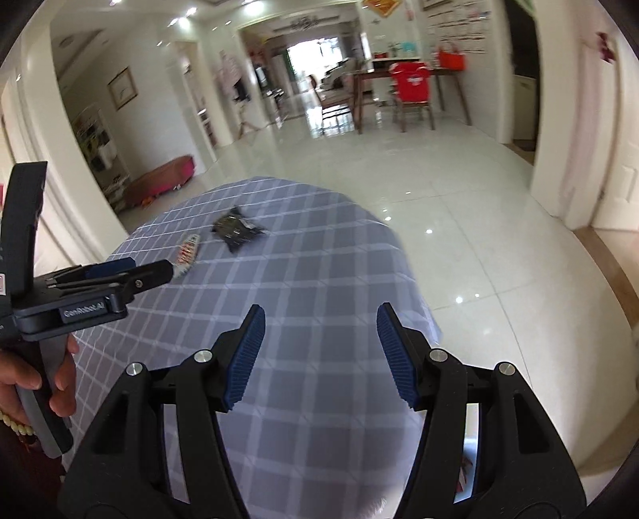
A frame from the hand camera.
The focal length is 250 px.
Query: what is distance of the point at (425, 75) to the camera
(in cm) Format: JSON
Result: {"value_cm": 192.3}
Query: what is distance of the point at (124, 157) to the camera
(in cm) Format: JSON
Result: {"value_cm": 251.5}
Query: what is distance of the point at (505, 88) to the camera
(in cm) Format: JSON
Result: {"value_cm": 149.6}
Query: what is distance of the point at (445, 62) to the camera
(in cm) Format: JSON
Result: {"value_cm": 202.0}
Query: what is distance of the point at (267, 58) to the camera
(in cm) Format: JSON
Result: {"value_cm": 366.2}
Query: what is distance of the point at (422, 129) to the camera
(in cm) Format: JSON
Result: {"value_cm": 246.3}
